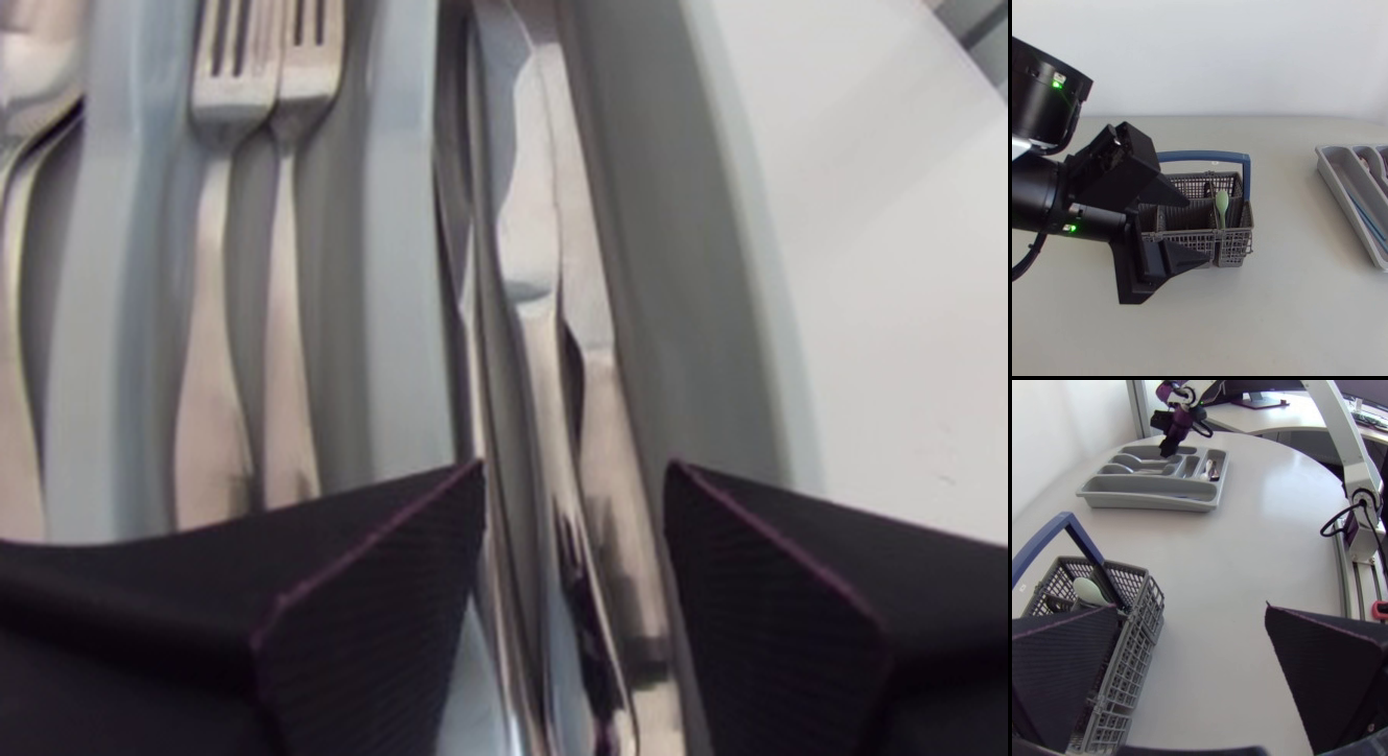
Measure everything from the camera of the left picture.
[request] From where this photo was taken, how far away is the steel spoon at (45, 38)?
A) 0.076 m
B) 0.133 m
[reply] B
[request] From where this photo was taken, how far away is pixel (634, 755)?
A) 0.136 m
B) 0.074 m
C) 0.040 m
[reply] A
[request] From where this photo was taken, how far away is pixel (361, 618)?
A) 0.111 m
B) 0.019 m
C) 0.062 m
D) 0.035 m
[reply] C
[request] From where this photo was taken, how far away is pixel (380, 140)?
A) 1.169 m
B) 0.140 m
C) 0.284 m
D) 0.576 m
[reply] B
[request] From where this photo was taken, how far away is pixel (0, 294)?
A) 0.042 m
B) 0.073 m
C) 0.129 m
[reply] C
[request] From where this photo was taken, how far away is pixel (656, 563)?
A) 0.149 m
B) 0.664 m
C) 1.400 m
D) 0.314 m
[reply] A
